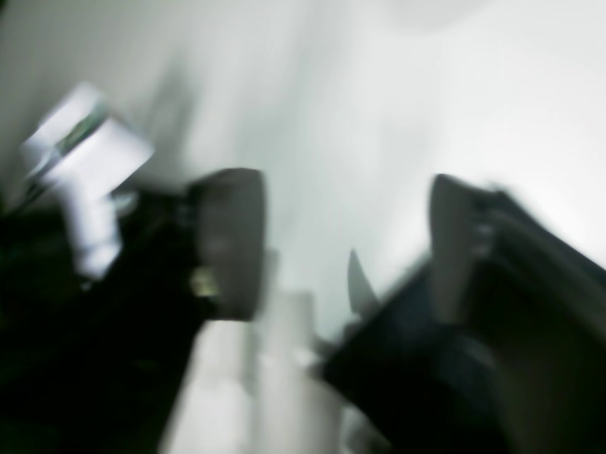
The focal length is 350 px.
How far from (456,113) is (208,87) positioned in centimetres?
23.0

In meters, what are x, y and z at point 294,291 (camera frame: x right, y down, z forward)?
(-0.006, 0.051, 0.278)

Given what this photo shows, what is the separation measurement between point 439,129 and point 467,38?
8.6cm

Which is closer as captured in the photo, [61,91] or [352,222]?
[352,222]

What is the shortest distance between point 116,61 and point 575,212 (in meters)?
0.45

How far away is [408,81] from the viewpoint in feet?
0.94

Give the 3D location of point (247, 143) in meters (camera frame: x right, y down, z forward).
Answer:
(-0.048, -0.075, 0.318)

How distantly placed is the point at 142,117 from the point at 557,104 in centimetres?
37.0

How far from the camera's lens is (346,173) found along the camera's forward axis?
11.23 inches

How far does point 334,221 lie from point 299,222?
0.03 meters

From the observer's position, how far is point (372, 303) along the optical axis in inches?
10.13

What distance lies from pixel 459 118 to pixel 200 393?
0.30 metres

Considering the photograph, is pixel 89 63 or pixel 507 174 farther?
pixel 89 63

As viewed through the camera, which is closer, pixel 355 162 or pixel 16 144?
pixel 355 162

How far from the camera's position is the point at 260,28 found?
1.118ft

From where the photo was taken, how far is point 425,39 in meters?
0.29

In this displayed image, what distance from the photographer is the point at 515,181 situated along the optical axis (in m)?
0.24

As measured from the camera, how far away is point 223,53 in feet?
1.14

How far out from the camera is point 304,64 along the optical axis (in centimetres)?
31.8

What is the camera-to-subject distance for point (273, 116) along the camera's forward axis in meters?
0.32

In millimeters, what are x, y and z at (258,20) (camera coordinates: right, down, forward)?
(-42, -202, 344)
